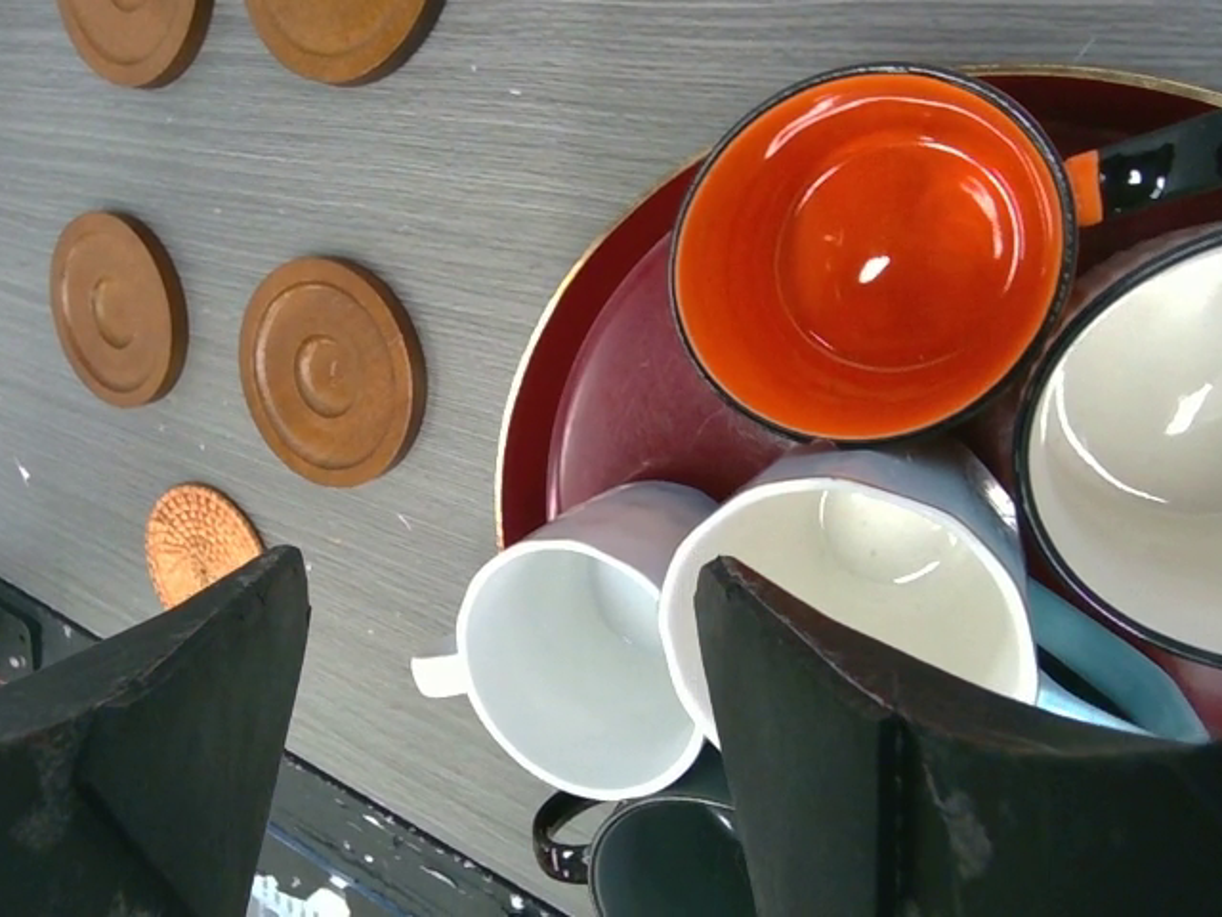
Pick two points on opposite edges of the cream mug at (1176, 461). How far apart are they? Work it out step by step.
Physical size ≈ 8.1 cm
Edges: (1176, 249), (1176, 654)
Size in the image = 654 - 249 = 405 px
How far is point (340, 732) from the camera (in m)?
0.47
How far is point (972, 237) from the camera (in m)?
0.24
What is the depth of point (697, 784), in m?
0.25
